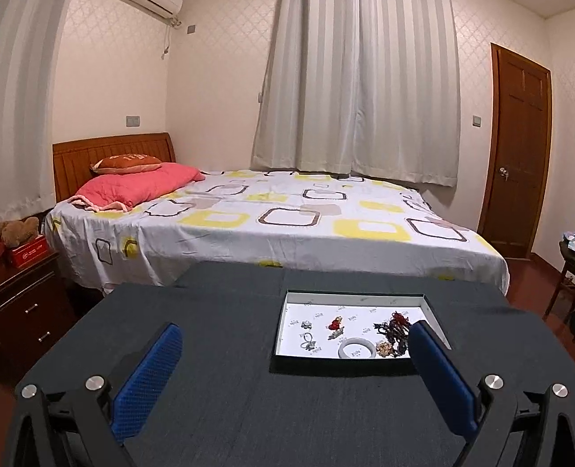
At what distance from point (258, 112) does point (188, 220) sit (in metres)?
1.502

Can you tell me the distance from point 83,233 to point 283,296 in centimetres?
96.4

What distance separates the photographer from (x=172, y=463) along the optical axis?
0.775 feet

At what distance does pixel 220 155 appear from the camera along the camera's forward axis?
229.4cm

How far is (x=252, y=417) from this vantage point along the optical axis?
32.7 cm

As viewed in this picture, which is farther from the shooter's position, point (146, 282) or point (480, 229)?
point (480, 229)

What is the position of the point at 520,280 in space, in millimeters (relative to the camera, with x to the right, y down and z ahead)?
(2016, 372, 1701)

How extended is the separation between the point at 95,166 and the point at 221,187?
0.842m

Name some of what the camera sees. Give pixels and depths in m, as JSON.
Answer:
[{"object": "shallow white-lined tray", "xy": [292, 305], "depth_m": 0.599}]

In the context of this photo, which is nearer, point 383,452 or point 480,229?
point 383,452

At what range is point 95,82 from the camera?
1289mm

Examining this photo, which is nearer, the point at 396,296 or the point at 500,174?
the point at 396,296

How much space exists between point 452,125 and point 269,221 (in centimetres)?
183.2

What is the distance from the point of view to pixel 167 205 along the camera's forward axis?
47.49 inches

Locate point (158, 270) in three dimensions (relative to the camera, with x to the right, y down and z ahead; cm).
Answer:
(-48.0, 13.3, 93.2)

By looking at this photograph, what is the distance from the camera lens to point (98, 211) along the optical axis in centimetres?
107.4

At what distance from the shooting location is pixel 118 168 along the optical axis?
131.9 cm

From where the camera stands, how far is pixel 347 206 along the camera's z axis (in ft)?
3.992
